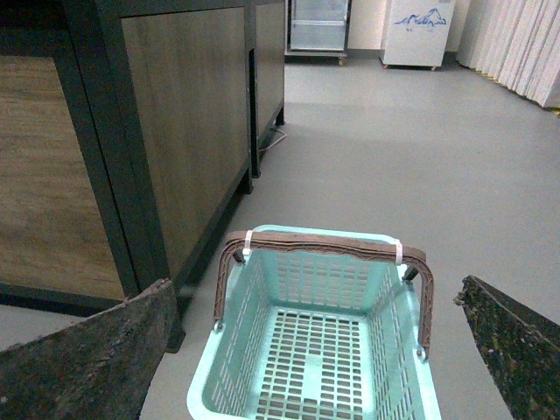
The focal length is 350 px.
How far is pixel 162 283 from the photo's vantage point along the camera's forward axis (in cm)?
9.6

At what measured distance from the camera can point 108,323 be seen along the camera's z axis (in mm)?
74

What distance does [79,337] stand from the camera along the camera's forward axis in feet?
0.222

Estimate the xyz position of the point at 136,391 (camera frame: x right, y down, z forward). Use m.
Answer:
(-0.033, 0.041, 0.081)

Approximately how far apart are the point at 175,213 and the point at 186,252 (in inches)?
3.73

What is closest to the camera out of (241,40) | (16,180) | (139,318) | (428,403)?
(139,318)

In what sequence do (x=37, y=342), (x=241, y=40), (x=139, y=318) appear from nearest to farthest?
(x=37, y=342)
(x=139, y=318)
(x=241, y=40)

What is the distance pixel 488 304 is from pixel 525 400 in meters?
0.022

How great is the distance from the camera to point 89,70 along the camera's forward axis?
16.65 inches

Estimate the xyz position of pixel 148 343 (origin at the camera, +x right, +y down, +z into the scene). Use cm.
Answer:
(-3.3, 3.2, 8.6)

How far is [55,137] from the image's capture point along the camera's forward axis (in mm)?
491

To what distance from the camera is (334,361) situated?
0.658 m

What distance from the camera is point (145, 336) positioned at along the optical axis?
85mm

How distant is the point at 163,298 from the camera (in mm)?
94

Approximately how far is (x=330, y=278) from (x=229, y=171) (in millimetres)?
411

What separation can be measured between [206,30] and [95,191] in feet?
1.328

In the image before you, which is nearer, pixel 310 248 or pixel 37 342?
pixel 37 342

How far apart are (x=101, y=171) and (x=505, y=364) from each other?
52.8cm

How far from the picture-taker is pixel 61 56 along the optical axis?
42.2 centimetres

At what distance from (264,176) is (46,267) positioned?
0.741 meters

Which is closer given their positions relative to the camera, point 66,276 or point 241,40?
point 66,276

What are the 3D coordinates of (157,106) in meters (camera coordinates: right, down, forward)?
(-0.188, -0.167, 0.536)

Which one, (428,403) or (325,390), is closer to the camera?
(428,403)
